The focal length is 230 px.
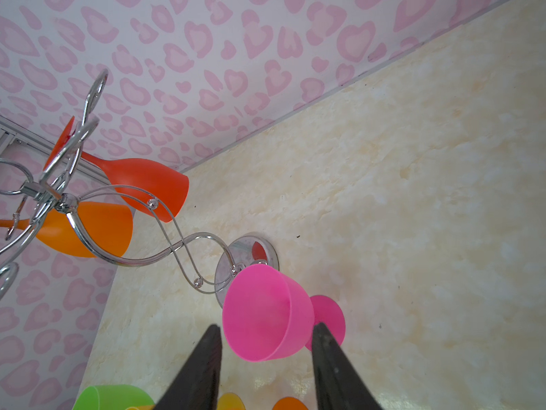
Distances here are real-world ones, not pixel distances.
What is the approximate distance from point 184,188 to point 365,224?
0.296 meters

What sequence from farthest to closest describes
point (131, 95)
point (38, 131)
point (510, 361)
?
point (38, 131)
point (131, 95)
point (510, 361)

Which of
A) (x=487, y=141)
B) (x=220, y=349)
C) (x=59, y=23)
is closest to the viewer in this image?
(x=220, y=349)

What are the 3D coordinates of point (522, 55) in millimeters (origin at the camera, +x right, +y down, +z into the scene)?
(362, -204, 349)

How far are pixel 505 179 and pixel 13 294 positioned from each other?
1.070m

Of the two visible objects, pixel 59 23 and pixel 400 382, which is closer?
pixel 400 382

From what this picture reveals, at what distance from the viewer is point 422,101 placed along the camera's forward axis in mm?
404

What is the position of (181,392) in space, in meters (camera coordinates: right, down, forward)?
(-0.025, 0.048, 0.061)

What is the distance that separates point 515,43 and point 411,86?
0.134 meters

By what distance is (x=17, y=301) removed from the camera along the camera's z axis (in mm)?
596

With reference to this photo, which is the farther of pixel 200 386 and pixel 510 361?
pixel 510 361

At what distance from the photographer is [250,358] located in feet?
0.671

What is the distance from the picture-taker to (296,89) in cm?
56.1

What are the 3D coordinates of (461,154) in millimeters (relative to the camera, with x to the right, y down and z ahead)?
(267, -67, 337)

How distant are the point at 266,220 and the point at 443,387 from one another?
339 mm

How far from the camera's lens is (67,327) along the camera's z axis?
66.8 centimetres

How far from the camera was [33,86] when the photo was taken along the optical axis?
55.6 centimetres

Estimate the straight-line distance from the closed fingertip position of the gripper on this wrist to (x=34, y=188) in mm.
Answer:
247

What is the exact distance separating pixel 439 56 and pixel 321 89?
0.227m

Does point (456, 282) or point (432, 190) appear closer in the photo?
point (456, 282)

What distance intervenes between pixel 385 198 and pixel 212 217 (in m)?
0.402

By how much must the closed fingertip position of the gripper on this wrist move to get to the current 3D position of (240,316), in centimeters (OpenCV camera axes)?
(-3.0, 6.1, 14.9)

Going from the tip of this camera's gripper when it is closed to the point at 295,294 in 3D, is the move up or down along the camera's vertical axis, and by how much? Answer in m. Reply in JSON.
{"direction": "down", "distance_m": 0.030}

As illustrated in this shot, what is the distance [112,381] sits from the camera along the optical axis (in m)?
0.538

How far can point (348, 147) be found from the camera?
44.5 cm

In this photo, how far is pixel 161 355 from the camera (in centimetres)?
48.8

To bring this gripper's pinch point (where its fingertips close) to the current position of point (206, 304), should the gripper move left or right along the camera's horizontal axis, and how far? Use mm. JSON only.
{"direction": "left", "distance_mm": 136}
